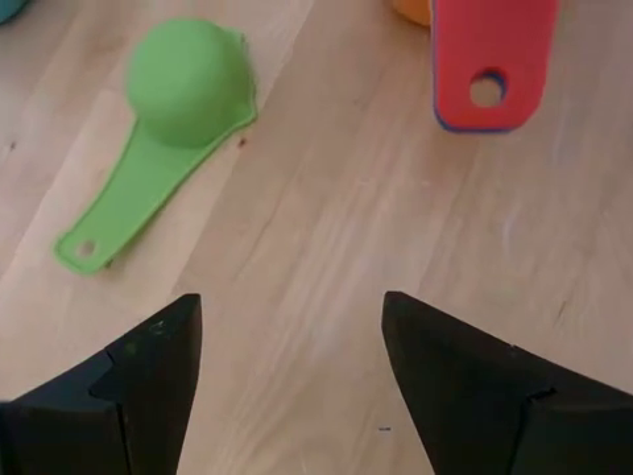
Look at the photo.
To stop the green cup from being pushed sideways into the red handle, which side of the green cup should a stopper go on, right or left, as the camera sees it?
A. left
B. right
B

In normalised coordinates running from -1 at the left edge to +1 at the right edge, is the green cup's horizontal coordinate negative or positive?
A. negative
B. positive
A

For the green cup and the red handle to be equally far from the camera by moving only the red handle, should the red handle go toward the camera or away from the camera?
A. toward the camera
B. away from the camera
B

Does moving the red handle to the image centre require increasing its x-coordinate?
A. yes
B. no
B

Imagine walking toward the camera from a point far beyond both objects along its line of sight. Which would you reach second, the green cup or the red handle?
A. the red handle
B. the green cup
A

